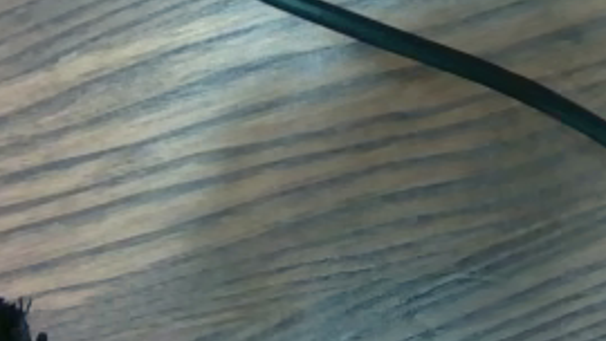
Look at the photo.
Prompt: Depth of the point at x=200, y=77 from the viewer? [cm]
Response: 17.1

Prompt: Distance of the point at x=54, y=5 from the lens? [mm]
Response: 173

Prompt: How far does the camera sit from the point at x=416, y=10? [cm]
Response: 16.0

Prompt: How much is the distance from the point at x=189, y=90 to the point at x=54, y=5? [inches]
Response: 1.4

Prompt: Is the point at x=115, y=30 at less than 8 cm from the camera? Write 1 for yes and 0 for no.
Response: 0

